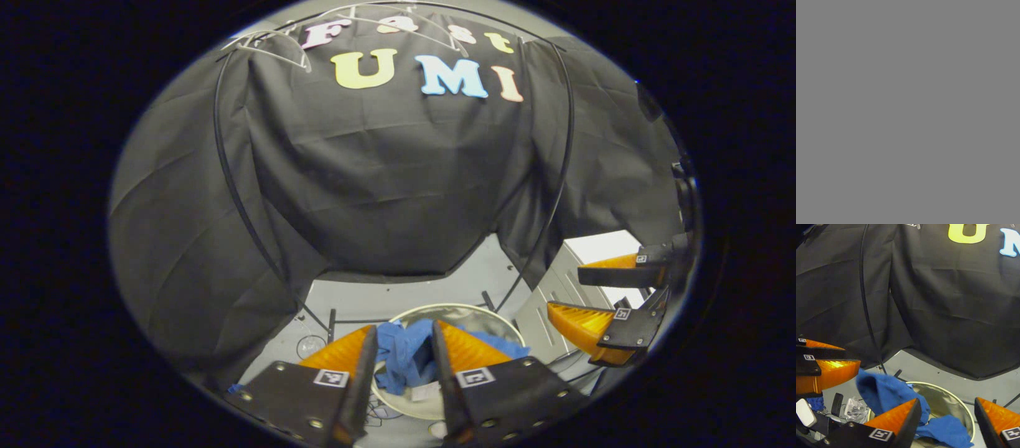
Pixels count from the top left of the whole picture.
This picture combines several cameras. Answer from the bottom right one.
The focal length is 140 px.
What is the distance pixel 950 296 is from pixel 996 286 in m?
0.286

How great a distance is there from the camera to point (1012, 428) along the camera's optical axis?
48mm

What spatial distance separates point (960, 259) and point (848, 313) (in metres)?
0.866

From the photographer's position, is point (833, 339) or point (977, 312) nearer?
point (977, 312)

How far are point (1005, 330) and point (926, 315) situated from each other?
0.531m

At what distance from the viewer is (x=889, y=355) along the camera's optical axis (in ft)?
3.678

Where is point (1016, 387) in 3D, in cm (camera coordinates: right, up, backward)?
(89.3, -52.3, -77.2)

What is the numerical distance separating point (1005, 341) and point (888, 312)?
88.0cm

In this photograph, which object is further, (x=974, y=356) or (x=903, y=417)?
(x=974, y=356)

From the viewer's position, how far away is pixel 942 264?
2.312ft

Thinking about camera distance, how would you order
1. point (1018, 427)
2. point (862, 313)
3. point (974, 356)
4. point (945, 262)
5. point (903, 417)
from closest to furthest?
point (1018, 427) < point (903, 417) < point (945, 262) < point (974, 356) < point (862, 313)

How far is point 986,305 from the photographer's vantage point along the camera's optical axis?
0.661 metres

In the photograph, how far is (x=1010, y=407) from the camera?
692 millimetres

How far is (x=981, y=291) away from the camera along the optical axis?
2.116 feet

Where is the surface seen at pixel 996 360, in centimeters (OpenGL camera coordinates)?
(64.9, -21.7, -81.7)

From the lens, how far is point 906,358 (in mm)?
1148

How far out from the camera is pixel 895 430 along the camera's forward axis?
0.082 meters

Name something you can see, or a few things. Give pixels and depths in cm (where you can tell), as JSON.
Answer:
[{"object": "grey floor", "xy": [946, 378], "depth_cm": 98.6}, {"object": "round pale-rimmed laundry hamper", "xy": [950, 396]}, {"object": "blue garment", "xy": [892, 393]}]
